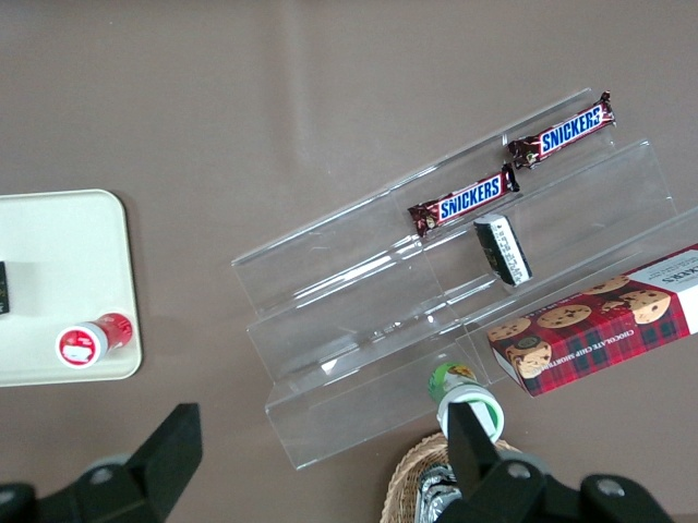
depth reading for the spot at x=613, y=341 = 37.8 centimetres.
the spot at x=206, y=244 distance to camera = 57.9 centimetres.
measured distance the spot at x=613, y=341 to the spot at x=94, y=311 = 61.5 centimetres.
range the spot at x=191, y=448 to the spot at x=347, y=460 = 53.3 centimetres.
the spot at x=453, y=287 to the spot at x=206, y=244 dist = 33.7 centimetres.
